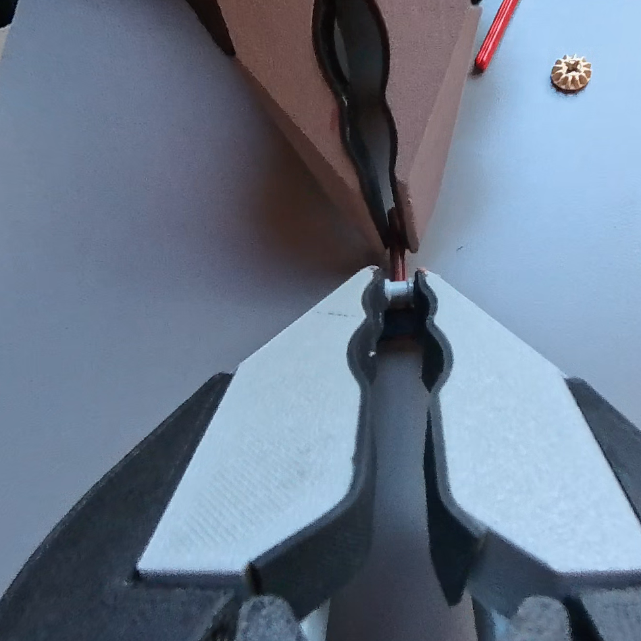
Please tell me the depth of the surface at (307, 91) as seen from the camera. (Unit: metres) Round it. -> Approximately 0.13 m.
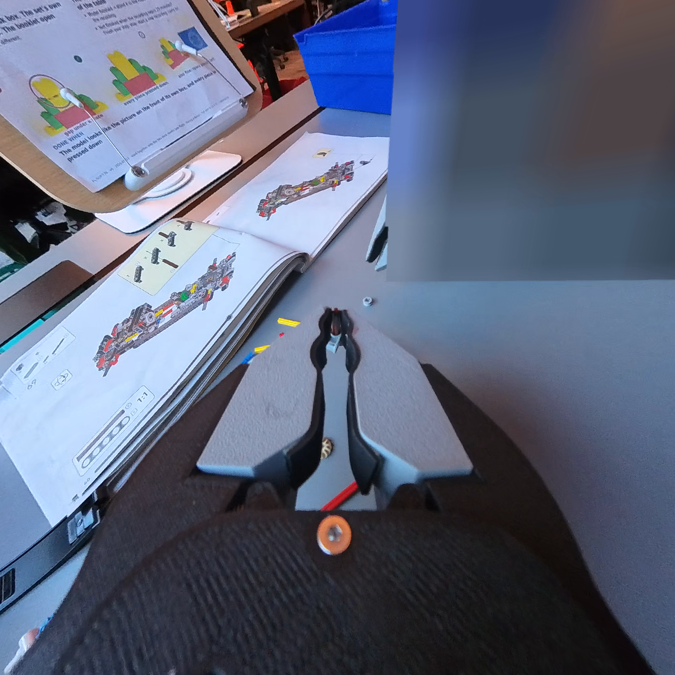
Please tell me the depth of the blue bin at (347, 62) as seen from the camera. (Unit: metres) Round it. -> Approximately 0.44 m.
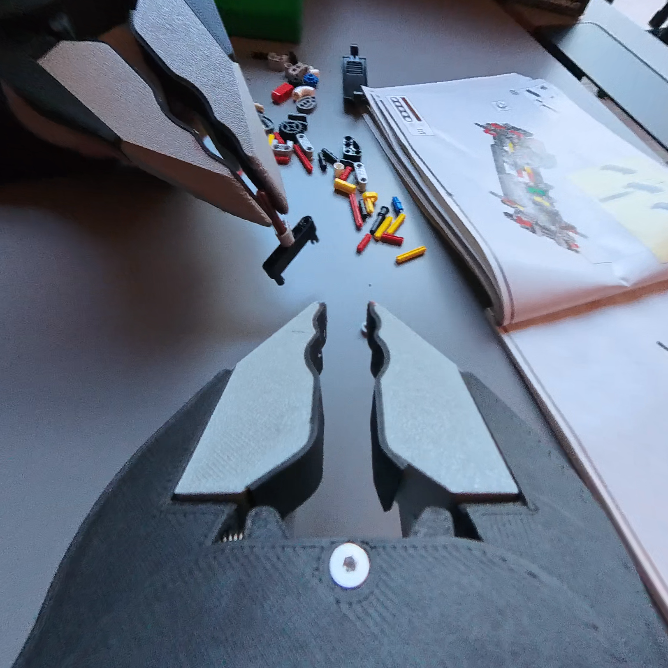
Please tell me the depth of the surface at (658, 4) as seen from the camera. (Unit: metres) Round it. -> Approximately 1.96 m.
